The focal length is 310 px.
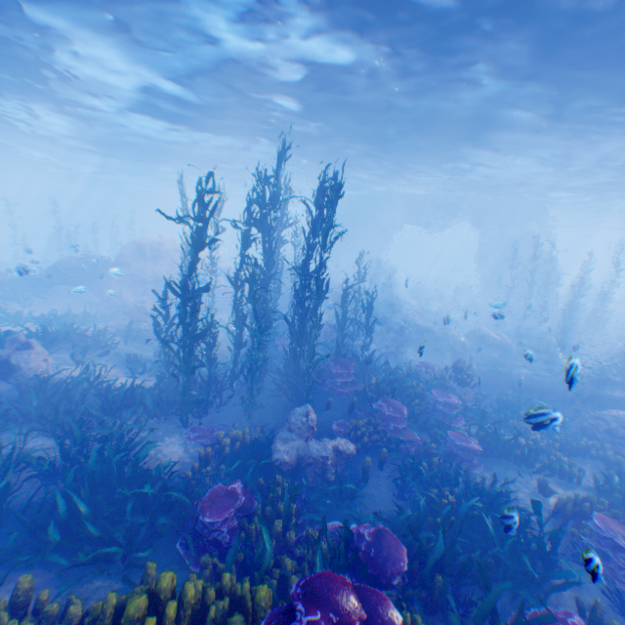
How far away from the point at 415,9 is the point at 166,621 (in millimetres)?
13813

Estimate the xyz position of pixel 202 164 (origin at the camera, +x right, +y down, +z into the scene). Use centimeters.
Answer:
(-1081, -1455, 3073)

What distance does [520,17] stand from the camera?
867 cm

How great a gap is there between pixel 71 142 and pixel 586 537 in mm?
39411

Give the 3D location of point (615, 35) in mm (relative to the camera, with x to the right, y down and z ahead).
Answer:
(8702, -7946, 8969)

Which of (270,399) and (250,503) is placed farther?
(270,399)

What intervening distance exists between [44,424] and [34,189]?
99519 millimetres

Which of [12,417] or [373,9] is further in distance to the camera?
[373,9]

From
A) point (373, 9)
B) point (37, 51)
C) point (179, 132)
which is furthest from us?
point (179, 132)

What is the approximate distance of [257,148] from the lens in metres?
23.6

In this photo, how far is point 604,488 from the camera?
8.43 m

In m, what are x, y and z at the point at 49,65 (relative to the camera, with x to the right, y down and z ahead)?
(-12.01, -11.25, 14.26)

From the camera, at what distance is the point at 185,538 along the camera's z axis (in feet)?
19.3

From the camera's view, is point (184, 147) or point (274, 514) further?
point (184, 147)

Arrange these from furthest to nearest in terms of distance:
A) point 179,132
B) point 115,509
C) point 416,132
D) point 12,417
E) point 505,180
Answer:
point 505,180 → point 179,132 → point 416,132 → point 12,417 → point 115,509

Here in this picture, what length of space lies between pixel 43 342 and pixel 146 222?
57.0m

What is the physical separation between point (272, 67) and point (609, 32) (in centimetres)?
1082

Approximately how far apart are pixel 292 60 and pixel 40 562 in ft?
51.8

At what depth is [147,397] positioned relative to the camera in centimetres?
942

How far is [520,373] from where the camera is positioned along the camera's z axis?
14531mm

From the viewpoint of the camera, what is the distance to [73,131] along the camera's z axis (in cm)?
2412

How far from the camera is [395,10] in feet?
29.2

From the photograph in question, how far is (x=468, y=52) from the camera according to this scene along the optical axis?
10.3 meters
